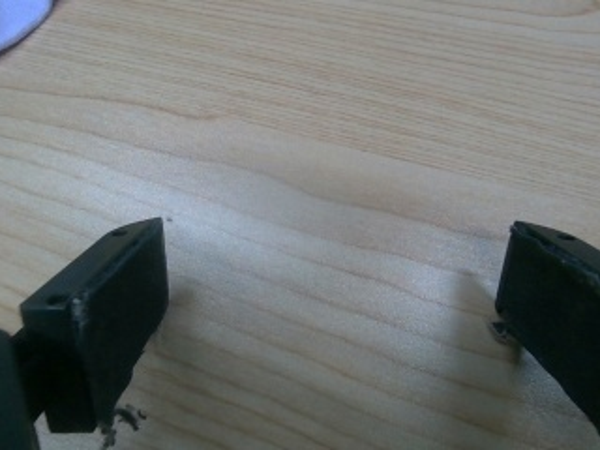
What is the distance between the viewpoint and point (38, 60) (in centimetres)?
13.9

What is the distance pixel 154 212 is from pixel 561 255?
0.096m

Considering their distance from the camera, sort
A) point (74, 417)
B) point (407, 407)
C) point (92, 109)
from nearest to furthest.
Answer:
point (74, 417), point (407, 407), point (92, 109)

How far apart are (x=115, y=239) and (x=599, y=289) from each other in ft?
0.274

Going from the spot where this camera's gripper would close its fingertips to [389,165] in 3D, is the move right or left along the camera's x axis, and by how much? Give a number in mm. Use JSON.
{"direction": "right", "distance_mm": 20}

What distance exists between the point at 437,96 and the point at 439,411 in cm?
9.6

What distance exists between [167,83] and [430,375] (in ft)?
0.387

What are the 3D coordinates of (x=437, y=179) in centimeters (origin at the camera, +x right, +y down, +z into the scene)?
(4.0, -1.3, 11.9)

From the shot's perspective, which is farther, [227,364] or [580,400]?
[227,364]

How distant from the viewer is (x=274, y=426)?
0.290 ft

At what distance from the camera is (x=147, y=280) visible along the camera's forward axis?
80 mm

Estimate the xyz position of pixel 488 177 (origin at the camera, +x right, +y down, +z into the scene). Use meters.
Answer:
(0.055, -0.014, 0.120)

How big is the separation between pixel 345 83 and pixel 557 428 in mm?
111

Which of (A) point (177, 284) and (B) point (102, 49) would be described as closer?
(A) point (177, 284)

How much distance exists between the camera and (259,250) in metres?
0.107

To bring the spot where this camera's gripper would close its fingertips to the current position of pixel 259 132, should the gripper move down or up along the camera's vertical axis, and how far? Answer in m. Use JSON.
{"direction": "up", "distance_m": 0.035}

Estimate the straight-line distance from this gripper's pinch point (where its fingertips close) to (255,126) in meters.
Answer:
0.045

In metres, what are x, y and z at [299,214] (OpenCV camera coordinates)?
(0.000, -0.003, 0.113)

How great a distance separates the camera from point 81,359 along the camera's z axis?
0.196 ft

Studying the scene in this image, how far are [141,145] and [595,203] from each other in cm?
13.3

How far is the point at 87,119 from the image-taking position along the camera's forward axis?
0.418ft

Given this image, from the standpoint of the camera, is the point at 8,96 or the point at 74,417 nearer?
the point at 74,417

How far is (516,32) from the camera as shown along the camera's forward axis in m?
0.150

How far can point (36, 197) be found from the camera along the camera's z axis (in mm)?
114

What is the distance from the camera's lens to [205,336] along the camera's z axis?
97 mm

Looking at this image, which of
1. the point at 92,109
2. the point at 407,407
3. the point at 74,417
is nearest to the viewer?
the point at 74,417

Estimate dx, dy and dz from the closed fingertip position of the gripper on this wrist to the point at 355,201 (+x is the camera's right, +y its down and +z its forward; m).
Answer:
(0.009, -0.013, 0.003)
